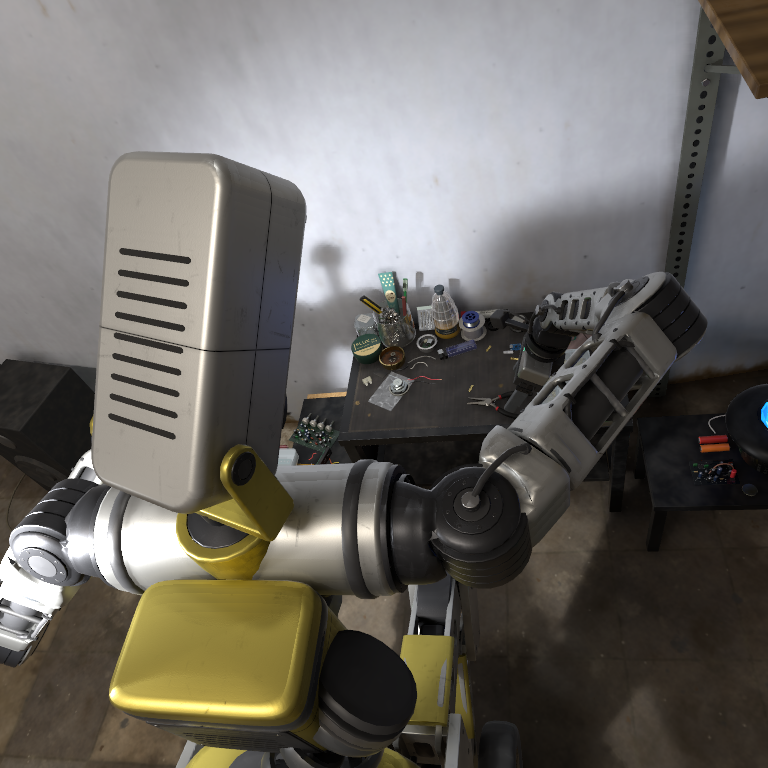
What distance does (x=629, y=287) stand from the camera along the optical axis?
0.638 meters

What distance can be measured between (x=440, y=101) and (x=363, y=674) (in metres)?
0.855

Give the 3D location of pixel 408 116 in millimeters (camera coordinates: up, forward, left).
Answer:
(446, 1010, -41)

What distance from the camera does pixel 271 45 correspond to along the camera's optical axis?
37.10 inches

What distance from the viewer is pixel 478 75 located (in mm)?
950

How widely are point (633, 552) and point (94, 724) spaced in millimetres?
1199

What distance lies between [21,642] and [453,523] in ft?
2.054

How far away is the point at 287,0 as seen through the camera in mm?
891

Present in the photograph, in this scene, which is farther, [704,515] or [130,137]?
[704,515]

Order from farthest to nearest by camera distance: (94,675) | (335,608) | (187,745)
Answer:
1. (94,675)
2. (187,745)
3. (335,608)

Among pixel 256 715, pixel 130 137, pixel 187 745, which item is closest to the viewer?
pixel 256 715

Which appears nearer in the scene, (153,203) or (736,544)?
(153,203)

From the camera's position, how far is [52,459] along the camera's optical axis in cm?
150.5

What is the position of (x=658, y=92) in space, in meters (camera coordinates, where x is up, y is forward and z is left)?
(0.458, 0.952, -0.431)

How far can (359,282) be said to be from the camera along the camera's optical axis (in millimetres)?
1303

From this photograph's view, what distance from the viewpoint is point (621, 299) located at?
63.7cm

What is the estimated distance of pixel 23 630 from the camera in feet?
2.568

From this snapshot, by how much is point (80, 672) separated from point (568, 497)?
1315mm

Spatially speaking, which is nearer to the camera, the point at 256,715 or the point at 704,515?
the point at 256,715

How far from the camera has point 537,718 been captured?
110.8 centimetres

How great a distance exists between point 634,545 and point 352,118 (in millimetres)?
1003

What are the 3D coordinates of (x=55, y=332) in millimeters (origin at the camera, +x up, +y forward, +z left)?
(131, 1536, 832)

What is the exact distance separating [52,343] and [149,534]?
1.216 meters
